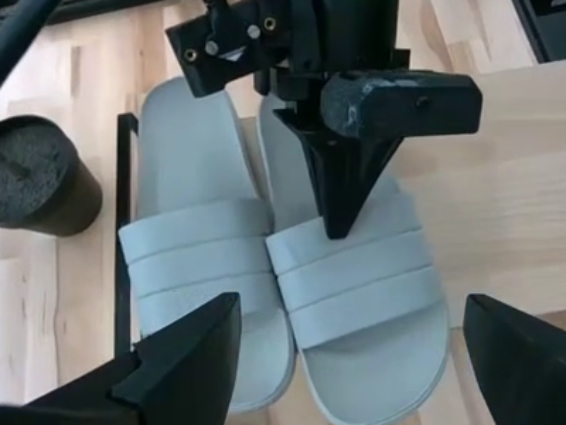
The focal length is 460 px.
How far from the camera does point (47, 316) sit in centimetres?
51.5

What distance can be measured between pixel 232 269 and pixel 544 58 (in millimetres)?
481

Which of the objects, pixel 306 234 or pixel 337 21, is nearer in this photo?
pixel 337 21

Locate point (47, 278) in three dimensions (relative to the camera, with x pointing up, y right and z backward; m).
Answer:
(-0.075, -0.267, -0.533)

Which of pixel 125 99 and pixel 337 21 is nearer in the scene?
pixel 337 21

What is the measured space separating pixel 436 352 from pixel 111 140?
1.566 ft

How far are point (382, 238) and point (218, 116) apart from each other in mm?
175

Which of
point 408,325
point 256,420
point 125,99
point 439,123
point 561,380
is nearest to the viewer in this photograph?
point 561,380

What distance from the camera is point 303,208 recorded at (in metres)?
0.32

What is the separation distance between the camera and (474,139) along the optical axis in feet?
1.16

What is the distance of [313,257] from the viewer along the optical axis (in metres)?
0.27

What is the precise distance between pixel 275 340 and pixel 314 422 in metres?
0.20

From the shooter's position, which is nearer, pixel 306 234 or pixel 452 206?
pixel 306 234

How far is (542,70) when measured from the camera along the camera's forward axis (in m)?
0.36

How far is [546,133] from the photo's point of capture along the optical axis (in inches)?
13.57

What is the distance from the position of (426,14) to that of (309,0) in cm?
45.1

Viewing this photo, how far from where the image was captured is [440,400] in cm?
42.1

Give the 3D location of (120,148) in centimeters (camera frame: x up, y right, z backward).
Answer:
(7.9, -20.0, -58.4)

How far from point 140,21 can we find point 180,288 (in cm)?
50.3

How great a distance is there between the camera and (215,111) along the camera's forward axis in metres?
0.37

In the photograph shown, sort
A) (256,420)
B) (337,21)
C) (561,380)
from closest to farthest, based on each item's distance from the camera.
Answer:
(561,380) < (337,21) < (256,420)

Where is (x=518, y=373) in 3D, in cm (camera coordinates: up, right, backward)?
(-2.9, 4.3, -7.9)

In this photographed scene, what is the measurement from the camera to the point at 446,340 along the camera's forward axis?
0.888 ft
